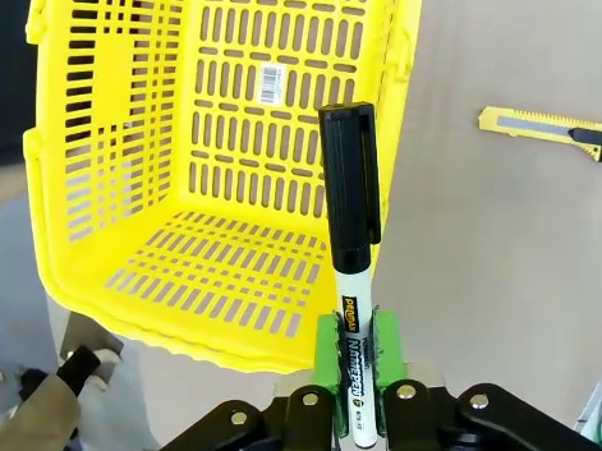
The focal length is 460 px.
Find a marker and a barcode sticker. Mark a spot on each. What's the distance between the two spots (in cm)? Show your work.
Marker: at (347, 125), depth ≈ 11.8 cm
Barcode sticker: at (272, 74), depth ≈ 42.7 cm
Gap across the image ≈ 11.6 cm
Depth gap = 42.7 - 11.8 = 30.9 cm
Distance = √(gap across the image² + depth gap²) = √(11.6² + 30.9²) = 33.0 cm
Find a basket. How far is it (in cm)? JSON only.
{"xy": [201, 17], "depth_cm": 42.1}
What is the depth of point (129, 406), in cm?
179.4
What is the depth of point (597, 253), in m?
0.432
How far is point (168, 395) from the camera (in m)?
0.592
